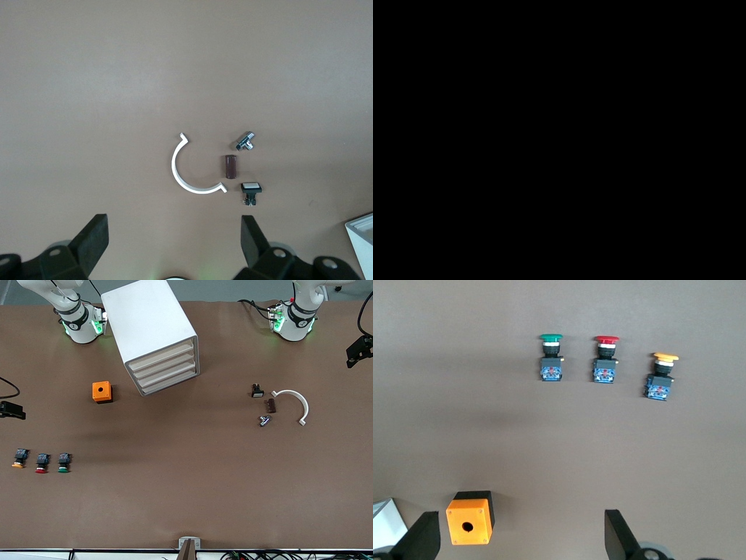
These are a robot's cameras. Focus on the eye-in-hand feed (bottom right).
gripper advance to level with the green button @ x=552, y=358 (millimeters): 321
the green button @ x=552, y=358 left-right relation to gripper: right
